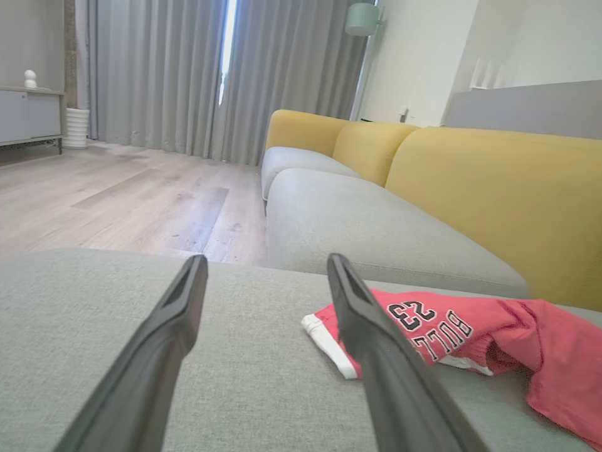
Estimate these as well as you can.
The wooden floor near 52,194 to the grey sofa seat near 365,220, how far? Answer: around 1639 millimetres
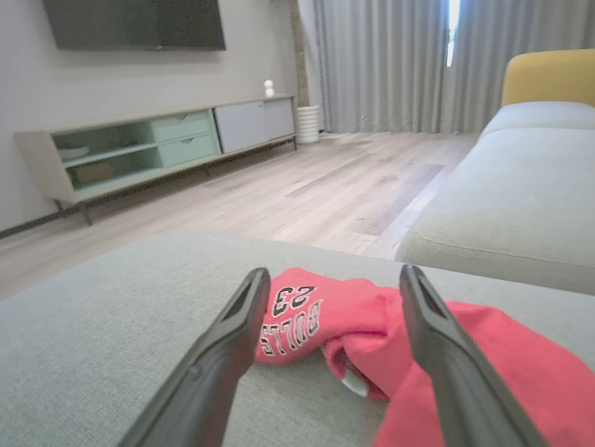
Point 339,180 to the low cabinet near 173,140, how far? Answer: around 1068 millimetres
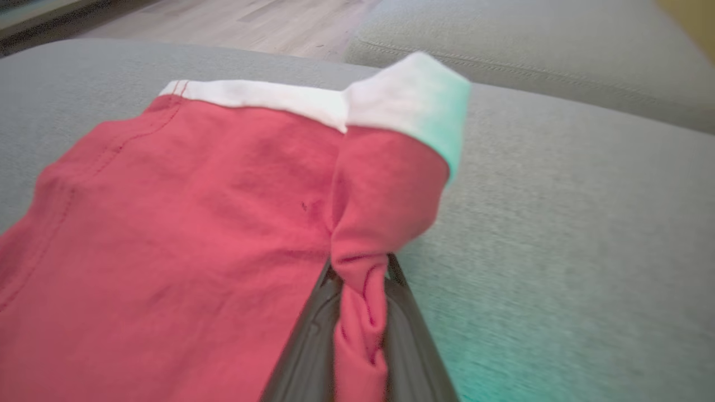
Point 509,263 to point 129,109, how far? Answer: around 274 millimetres
